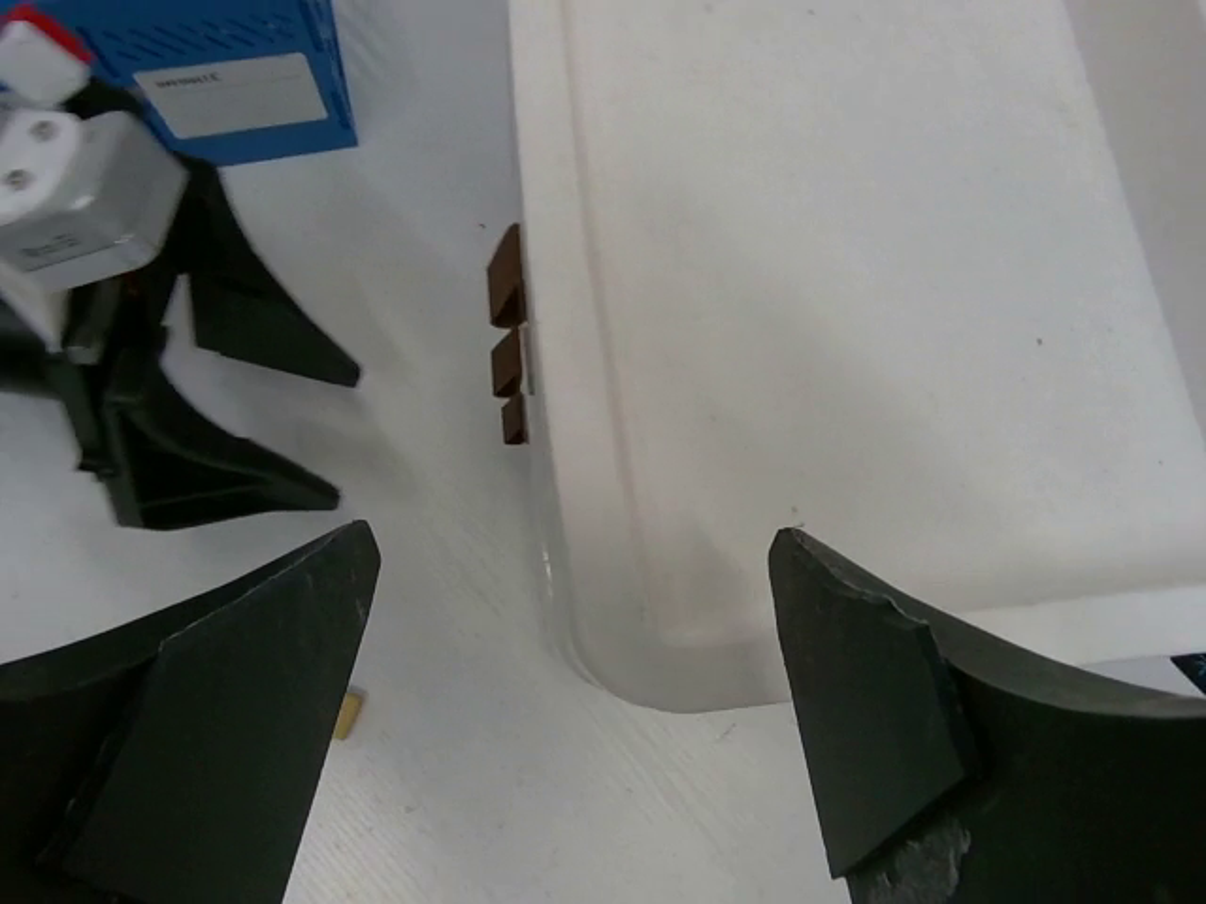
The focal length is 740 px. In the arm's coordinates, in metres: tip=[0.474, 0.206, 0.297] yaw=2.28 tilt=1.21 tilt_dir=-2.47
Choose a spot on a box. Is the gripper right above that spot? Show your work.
Box: at (240, 83)
Spot straight below the gripper: (564, 566)
Gap right in the picture ≈ -0.174 m
Gap up in the picture ≈ 0.287 m
Picture right, in the arm's axes = (cos(yaw), sin(yaw)) = (cos(2.28), sin(2.28)) = (-0.651, 0.759)
Picture up, in the arm's axes = (-sin(yaw), cos(yaw)) = (-0.759, -0.651)
Move = gap right * picture right + gap up * picture up = -0.174 * (-0.651, 0.759) + 0.287 * (-0.759, -0.651) = (-0.105, -0.319) m
Goal = tip + move = (0.474, 0.206) + (-0.105, -0.319) = (0.369, -0.113) m
Distance to move = sqrt((-0.105)^2 + (-0.319)^2) = 0.336 m
Lined up (within 0.02 m)? 0.336 >= 0.02, so no
